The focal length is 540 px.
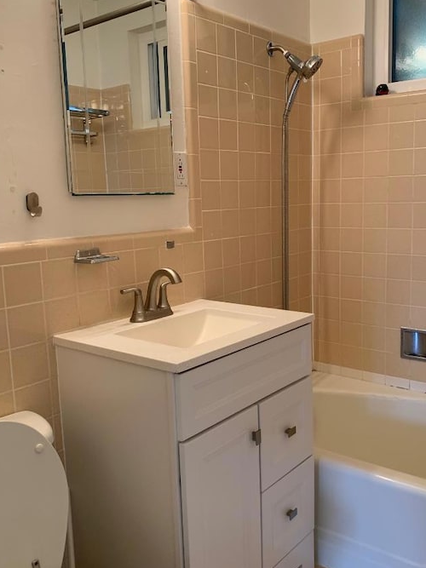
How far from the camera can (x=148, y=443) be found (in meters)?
1.36

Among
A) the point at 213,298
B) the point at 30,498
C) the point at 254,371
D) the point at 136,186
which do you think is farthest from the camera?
the point at 213,298

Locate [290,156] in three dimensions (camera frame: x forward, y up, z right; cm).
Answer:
(242, 58, 35)

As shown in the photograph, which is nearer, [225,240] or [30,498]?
[30,498]

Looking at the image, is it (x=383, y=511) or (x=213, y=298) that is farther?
(x=213, y=298)

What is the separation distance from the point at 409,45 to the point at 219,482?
2.03m

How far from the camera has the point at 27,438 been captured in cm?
127

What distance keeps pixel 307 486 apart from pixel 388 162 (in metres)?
1.40

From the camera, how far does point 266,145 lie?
2.27 m

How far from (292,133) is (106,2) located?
1053 mm

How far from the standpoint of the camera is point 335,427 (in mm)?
2373

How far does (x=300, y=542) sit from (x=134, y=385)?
85 centimetres

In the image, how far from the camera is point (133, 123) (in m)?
1.74

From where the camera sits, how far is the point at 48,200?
1.52 meters

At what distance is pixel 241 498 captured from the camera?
1.48 meters

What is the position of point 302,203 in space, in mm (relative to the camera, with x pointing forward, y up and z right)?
(2540, 383, 426)

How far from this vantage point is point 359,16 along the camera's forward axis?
2344 millimetres

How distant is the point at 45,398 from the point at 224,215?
959 mm

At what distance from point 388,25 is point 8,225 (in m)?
1.91

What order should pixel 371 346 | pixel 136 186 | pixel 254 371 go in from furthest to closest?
pixel 371 346 → pixel 136 186 → pixel 254 371

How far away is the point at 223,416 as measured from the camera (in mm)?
1401

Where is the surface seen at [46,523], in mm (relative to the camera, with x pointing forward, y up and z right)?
(1295, -563, -391)

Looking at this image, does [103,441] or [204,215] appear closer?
[103,441]
